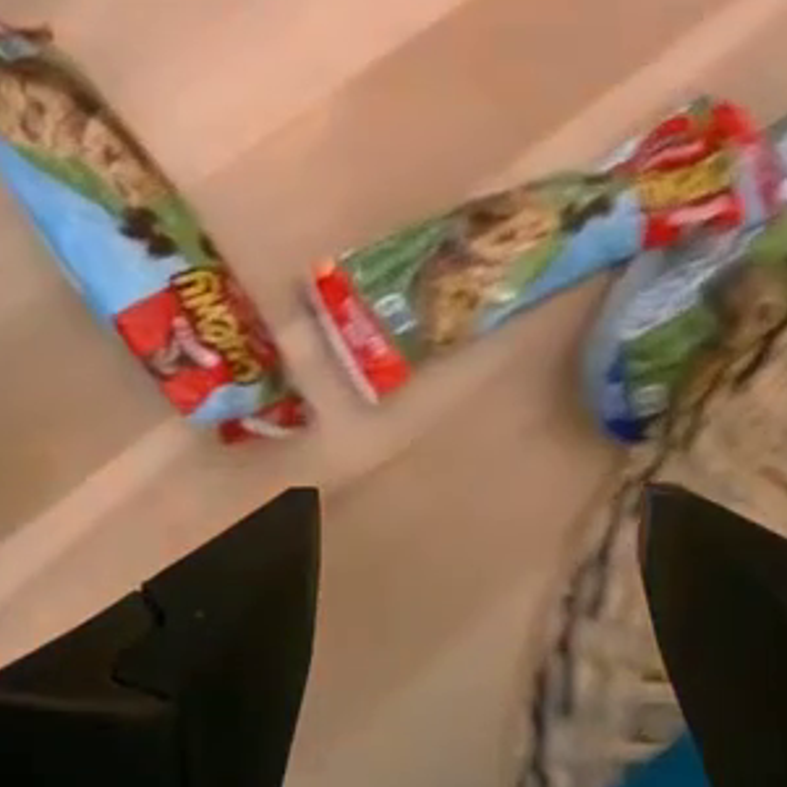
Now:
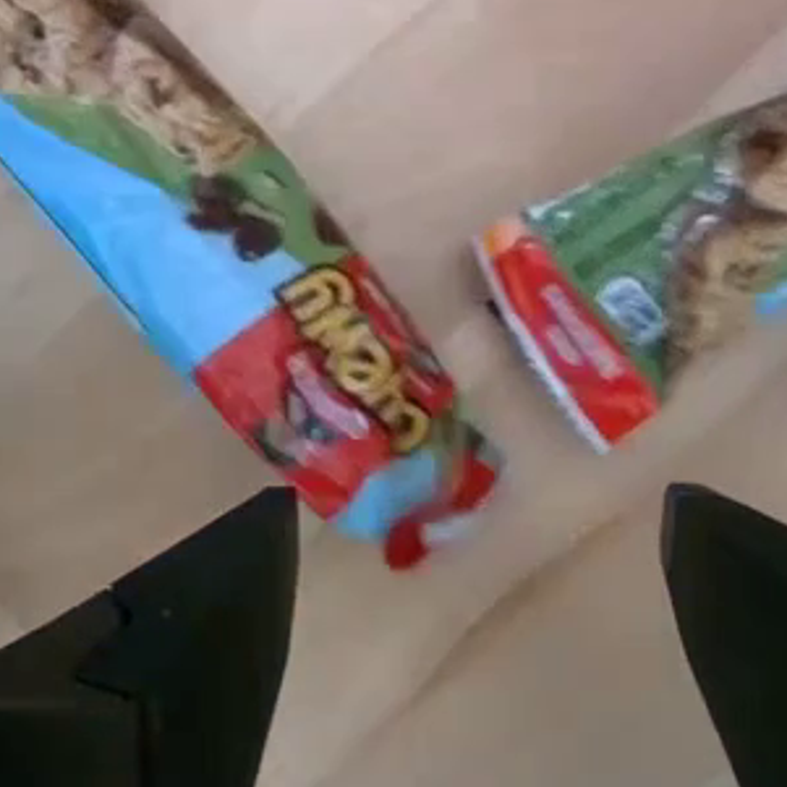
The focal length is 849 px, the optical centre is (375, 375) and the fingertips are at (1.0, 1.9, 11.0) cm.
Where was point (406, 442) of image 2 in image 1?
[243, 377]
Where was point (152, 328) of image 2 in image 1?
[89, 288]
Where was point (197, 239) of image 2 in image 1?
[124, 241]
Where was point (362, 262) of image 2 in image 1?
[228, 270]
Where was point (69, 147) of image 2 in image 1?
[50, 179]
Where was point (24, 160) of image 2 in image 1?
[21, 182]
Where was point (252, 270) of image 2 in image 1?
[156, 264]
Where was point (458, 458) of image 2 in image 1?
[281, 399]
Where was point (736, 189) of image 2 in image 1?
[463, 245]
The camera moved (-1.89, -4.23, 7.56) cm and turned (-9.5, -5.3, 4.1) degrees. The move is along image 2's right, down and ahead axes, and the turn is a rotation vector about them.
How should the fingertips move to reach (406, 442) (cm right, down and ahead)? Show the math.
Same point in image 1: (243, 377)
Lens distortion: small
Corrected for the turn = (243, 377) rotated by (9.5, 5.3, -4.1) degrees = (317, 242)
Shift in y = 242 - 442 = -200 px
Pixels from centre = 242 - 375 = -133 px
Depth = (focal length * move down - pixels from centre * move ahead) / shift = (849 * (-4.23) - (-133) * 7.56) / (-200) = (-3591.27 - (-1005.48)) / (-200) = -2585.79 / (-200) = 12.9 cm
Right of the camera = (x - centre x) * depth / focal length = (406 - 375) * 12.9 / 849 = 0.5 cm
Down from the camera = (y - centre y) * depth / focal length = (442 - 375) * 12.9 / 849 = 1.0 cm
From the fingertips = (right, down, depth) - fingertips = (0.5, 1.0, 12.9) - (1.0, 1.9, 11.0) = (-0.5, -0.9, 1.9) cm
Between the fingers? no
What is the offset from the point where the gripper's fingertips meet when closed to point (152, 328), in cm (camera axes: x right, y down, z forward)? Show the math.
Same point in image 1: (89, 288)
Lens distortion: small
Corrected for the turn = (89, 288) rotated by (9.5, 5.3, -4.1) degrees = (157, 165)
Shift in y = 165 - 328 = -163 px
Pixels from centre = 165 - 375 = -210 px
Depth = (focal length * move down - pixels from centre * move ahead) / shift = (849 * (-4.23) - (-210) * 7.56) / (-163) = (-3591.27 - (-1587.6)) / (-163) = -2003.67 / (-163) = 12.3 cm
Right of the camera = (x - centre x) * depth / focal length = (152 - 375) * 12.3 / 849 = -3.2 cm
Down from the camera = (y - centre y) * depth / focal length = (328 - 375) * 12.3 / 849 = -0.7 cm
From the fingertips = (right, down, depth) - fingertips = (-3.2, -0.7, 12.3) - (1.0, 1.9, 11.0) = (-4.2, -2.6, 1.3) cm
Between the fingers? no
